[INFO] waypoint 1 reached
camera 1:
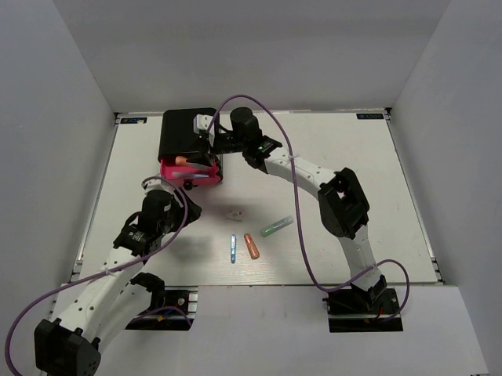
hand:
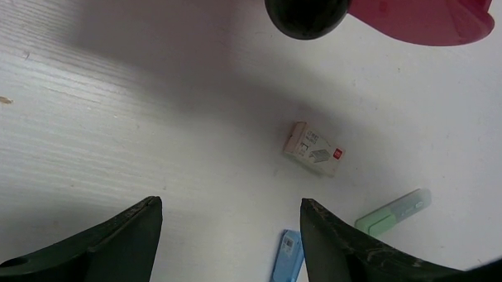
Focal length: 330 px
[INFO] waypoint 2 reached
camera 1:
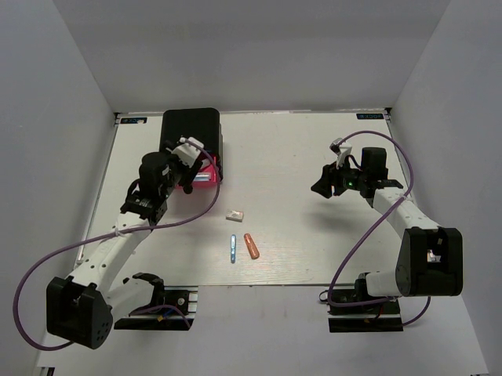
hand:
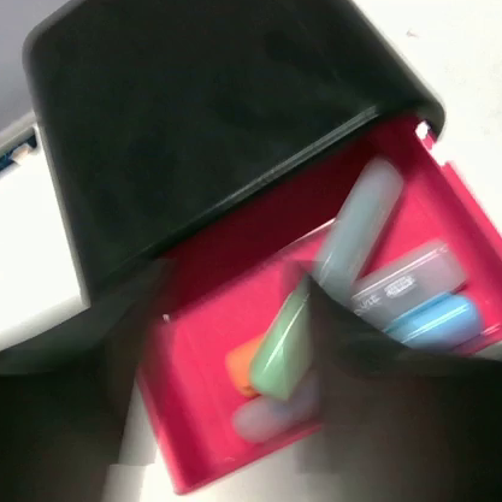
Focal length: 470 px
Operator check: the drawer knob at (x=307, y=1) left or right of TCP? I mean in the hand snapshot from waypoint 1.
Right, no doubt.
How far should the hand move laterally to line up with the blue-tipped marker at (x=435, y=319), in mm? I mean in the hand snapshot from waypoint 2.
Approximately 83 millimeters to the right.
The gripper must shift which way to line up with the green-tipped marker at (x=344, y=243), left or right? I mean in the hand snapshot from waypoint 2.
Right, as far as I can tell.
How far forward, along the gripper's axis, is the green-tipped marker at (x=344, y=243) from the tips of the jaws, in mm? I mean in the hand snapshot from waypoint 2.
41 millimeters along the approach axis.
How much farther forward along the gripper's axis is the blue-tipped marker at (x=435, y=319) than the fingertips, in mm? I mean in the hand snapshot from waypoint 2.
8 millimeters ahead.
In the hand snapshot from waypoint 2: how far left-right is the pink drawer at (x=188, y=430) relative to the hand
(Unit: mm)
I'd say 22 millimeters to the left.
